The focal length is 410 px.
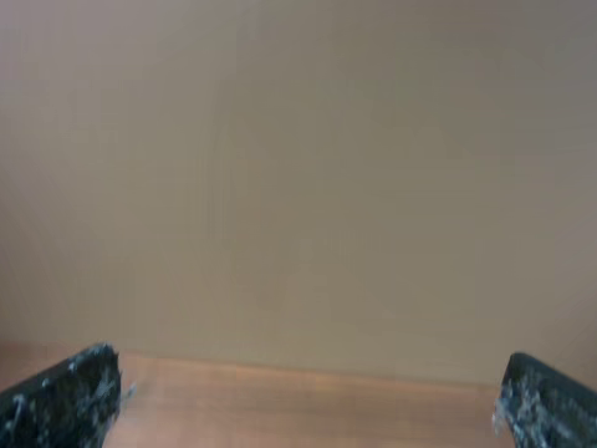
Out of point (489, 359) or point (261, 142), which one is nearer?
point (261, 142)

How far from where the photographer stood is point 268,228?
649 mm

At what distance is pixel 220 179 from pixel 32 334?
0.47 m

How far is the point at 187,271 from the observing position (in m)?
0.69

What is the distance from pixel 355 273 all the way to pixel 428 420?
0.33 m

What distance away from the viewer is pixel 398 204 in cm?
62.5

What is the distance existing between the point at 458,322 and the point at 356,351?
194mm

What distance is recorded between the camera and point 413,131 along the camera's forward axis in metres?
0.58

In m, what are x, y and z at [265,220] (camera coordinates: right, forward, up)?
(-0.051, 0.644, 0.005)

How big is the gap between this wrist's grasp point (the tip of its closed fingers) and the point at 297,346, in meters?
0.68

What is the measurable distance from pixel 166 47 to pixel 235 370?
0.57 meters

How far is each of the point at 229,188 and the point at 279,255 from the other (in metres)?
0.14

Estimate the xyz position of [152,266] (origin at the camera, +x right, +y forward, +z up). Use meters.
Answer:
(-0.244, 0.685, -0.072)

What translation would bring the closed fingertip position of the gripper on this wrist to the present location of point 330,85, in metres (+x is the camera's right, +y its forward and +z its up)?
(0.041, 0.463, 0.226)

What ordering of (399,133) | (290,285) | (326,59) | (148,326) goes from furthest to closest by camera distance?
(148,326) > (290,285) > (399,133) > (326,59)

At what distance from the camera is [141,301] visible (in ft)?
2.35

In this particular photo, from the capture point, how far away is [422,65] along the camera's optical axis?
1.778 ft

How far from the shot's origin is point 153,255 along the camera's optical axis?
67.6cm

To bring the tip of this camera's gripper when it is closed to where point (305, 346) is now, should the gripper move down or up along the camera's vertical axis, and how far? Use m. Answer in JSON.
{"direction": "down", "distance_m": 0.194}

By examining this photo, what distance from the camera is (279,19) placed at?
527 mm

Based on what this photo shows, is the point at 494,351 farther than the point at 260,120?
Yes

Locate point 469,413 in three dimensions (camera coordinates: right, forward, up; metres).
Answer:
(0.333, 0.764, -0.369)

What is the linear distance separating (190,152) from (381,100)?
0.29 meters

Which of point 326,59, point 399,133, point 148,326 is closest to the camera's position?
point 326,59

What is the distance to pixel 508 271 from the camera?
2.198ft

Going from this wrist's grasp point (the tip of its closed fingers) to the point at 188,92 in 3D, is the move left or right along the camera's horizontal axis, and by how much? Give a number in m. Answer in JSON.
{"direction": "left", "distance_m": 0.156}

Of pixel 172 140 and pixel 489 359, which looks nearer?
pixel 172 140
